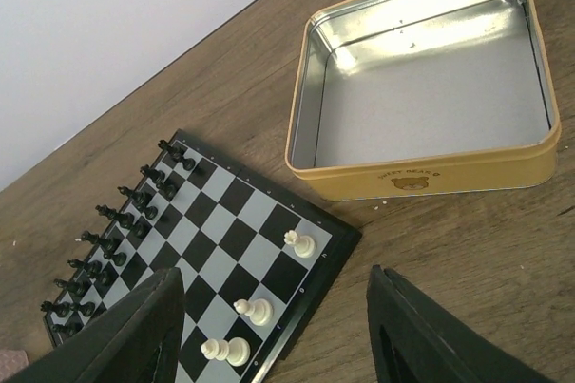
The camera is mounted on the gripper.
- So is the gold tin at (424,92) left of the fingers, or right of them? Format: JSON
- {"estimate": "right"}
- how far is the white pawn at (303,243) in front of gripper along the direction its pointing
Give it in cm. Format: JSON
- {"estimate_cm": 16}
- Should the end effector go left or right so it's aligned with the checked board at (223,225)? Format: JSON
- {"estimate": "left"}
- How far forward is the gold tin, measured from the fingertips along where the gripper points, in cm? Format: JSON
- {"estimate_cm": 25}
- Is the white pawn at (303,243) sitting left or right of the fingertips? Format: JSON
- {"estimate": "right"}
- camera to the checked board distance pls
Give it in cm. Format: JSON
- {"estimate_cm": 36}
